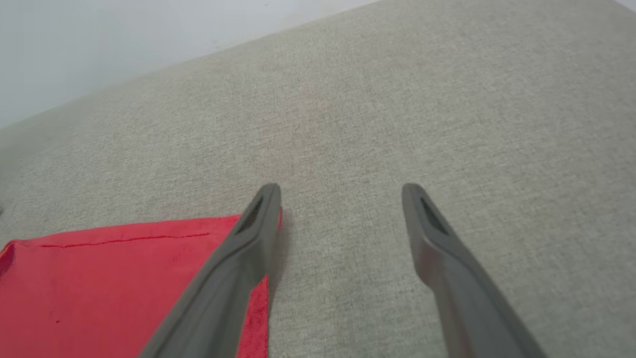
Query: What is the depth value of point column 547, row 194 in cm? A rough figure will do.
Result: around 15 cm
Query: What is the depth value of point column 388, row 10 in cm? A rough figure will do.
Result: around 31 cm
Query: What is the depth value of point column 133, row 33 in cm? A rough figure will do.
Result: around 51 cm
